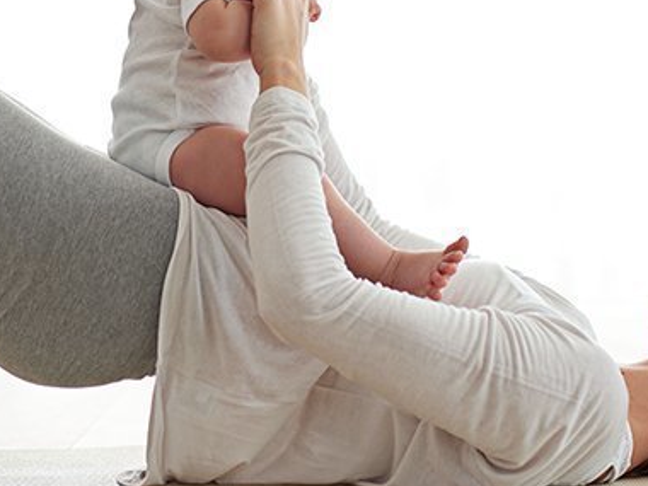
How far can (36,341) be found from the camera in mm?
1843

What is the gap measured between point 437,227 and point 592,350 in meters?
2.84

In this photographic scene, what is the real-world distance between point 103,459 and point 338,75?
2543 mm

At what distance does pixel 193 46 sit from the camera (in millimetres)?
1888

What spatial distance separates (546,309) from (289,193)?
1.13ft

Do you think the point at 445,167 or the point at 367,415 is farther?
the point at 445,167

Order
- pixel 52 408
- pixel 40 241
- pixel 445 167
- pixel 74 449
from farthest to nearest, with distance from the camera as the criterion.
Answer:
pixel 445 167 → pixel 52 408 → pixel 74 449 → pixel 40 241

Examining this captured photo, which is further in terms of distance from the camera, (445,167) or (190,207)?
(445,167)

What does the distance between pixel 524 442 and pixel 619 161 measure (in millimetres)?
2974

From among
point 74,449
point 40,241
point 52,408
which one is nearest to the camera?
point 40,241

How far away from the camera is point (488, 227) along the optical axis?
182 inches

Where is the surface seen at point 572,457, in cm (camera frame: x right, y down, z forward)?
(28, 25, 186)

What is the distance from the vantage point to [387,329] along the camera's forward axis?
166cm

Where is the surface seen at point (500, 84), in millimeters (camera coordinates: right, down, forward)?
(506, -456, 4633)

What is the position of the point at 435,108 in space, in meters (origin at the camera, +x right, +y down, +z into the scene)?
(0.32, -0.39, 4.62)

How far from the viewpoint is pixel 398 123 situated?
4600 millimetres

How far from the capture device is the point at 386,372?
1677 mm

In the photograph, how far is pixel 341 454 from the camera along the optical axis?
1910mm

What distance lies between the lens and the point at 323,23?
4.55 meters

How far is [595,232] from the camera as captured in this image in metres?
4.63

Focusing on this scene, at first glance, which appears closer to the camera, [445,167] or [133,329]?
[133,329]

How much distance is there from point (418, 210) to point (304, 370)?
2818 mm

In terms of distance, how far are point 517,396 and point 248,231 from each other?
1.11 ft
